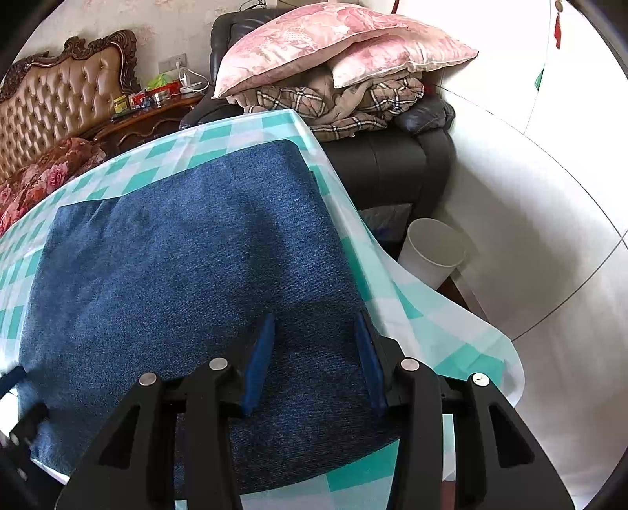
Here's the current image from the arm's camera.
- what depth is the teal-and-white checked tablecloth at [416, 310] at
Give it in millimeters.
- Roughly 226 mm from the viewpoint.
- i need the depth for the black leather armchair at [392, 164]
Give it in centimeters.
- About 65.4 cm from the camera.
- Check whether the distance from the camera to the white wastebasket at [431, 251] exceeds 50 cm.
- Yes
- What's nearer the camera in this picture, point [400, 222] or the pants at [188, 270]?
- The nearer one is the pants at [188, 270].
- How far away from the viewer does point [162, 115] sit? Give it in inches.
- It's roughly 29.6 in from the lens.
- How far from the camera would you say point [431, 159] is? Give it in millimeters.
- 679 mm.
